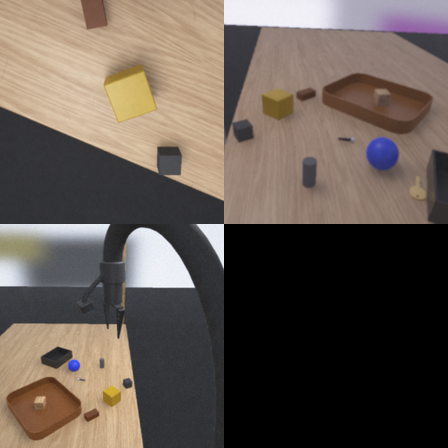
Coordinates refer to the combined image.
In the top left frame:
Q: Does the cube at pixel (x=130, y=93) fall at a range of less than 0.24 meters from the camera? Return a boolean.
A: false
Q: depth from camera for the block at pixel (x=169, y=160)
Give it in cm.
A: 39.7 centimeters
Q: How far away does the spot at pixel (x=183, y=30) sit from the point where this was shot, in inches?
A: 14.8 inches
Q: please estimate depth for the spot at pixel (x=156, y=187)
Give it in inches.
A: 45.2 inches
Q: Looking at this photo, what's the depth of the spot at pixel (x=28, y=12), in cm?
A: 37.5 centimeters
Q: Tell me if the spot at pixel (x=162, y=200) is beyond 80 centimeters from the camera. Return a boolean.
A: true
